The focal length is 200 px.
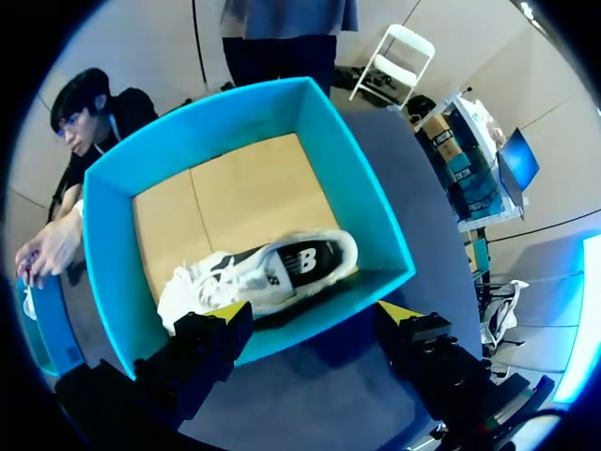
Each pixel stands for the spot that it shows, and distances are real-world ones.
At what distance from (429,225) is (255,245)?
364mm

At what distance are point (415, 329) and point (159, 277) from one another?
14.00 inches

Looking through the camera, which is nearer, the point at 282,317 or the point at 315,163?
the point at 282,317

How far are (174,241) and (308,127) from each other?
29.1 cm

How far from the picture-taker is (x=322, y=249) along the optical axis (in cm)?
27.0

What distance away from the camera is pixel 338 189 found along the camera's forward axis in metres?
0.289

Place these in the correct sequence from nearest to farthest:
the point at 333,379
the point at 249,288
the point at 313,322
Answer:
the point at 313,322 < the point at 249,288 < the point at 333,379

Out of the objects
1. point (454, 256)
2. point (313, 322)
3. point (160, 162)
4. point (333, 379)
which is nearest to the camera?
point (313, 322)

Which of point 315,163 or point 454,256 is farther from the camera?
point 454,256

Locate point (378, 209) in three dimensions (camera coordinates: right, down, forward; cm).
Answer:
(7.5, -2.4, 21.8)

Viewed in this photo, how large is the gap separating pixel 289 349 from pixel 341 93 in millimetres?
1867

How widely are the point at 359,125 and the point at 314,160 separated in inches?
6.98

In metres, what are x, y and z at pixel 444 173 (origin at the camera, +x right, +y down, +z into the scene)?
(0.865, -0.381, 1.062)

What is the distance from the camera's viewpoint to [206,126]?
0.739 feet

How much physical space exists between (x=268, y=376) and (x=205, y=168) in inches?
14.85

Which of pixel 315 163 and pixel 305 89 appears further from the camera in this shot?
pixel 315 163

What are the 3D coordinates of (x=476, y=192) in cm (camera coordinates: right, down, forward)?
(100.1, -23.9, 89.5)

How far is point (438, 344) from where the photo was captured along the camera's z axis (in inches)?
2.48

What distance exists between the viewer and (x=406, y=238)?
0.368m

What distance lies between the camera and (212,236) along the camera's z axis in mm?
288

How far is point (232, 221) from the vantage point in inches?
11.76

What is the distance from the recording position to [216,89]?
1.081 m

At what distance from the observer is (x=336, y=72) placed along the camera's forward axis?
1.372m
